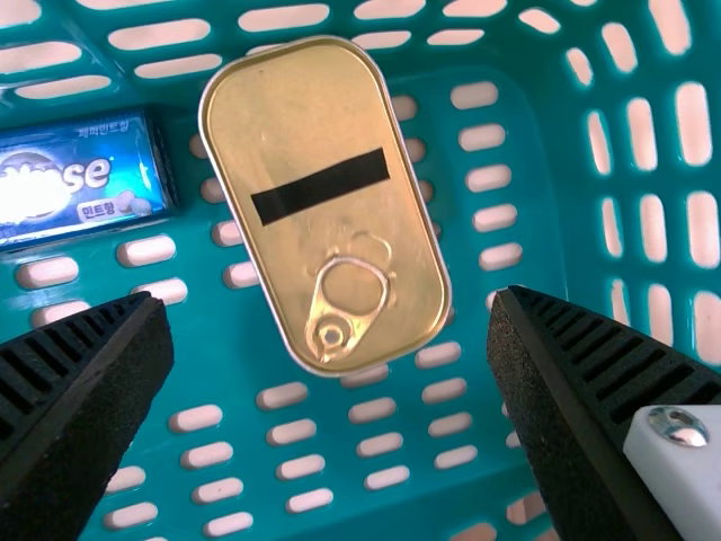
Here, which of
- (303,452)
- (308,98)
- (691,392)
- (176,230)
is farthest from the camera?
(303,452)

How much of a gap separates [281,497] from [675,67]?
0.223 m

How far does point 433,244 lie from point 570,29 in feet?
0.299

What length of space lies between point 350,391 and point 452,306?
6.0cm

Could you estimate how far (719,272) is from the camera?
14.1 cm

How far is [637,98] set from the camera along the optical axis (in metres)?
0.149

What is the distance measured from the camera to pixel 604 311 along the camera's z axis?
0.189 metres

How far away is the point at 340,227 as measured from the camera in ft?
0.451

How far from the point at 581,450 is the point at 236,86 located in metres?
0.121

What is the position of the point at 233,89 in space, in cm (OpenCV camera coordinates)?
(-3.6, -5.0, 12.6)

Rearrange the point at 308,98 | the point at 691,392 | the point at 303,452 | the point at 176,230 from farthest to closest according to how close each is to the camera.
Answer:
the point at 303,452 → the point at 176,230 → the point at 308,98 → the point at 691,392

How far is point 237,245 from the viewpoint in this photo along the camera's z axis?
179mm

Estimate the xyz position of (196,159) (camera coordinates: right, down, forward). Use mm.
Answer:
(-64, -41, 172)

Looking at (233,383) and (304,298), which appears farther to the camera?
(233,383)

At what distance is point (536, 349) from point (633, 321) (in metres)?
0.113

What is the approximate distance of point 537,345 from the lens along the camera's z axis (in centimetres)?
9.3

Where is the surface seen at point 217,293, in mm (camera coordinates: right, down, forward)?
(-59, 12, 181)

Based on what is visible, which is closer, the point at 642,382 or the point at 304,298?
the point at 642,382

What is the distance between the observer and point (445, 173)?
19.1 centimetres

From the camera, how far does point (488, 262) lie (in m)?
0.200

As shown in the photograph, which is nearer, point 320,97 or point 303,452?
point 320,97

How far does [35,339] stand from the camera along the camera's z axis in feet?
0.294

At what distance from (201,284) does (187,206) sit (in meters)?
0.032
